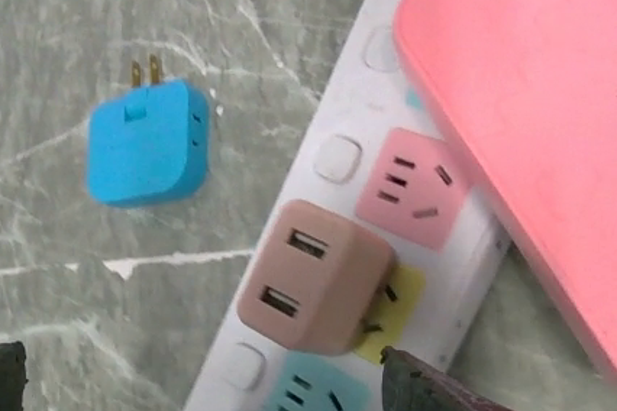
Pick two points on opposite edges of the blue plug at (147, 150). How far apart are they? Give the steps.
Physical span: about 5.9 cm
Edges: (147, 84), (147, 204)
Apparent span = 204 - 84 = 120 px
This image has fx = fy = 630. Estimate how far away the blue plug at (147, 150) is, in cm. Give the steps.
Distance from the camera = focal length * physical span / apparent span = 630 * 5.9 / 120 = 31.0 cm
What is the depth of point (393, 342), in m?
0.207
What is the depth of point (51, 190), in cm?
36.0
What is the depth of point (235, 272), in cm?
28.1
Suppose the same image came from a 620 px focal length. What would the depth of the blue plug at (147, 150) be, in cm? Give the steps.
Distance from the camera = focal length * physical span / apparent span = 620 * 5.9 / 120 = 30.5 cm
